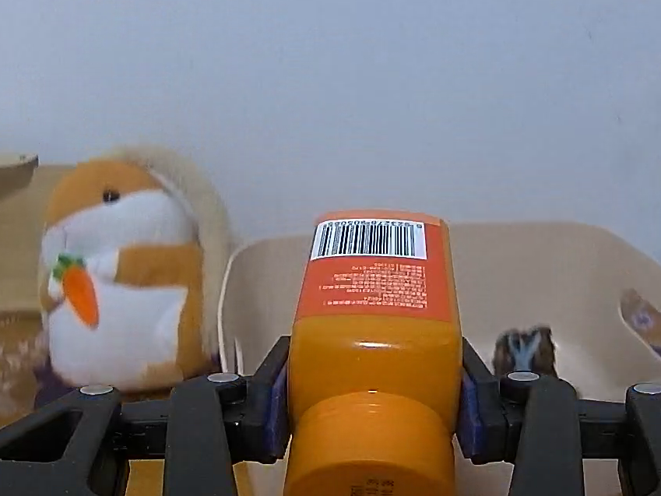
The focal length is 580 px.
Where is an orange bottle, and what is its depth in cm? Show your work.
Pixel: (377, 332)
Edge pixels: (289, 358), (461, 365)
Size in pixels = sqrt((461 - 289)^2 + (365 - 358)^2) = 172 px
Physical size: about 3.5 cm
Depth = focal length * physical size / size in pixels = 580 * 3.5 / 172 = 11.8 cm
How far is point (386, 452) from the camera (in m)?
0.100
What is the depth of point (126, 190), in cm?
38.3
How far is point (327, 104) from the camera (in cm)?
51.4
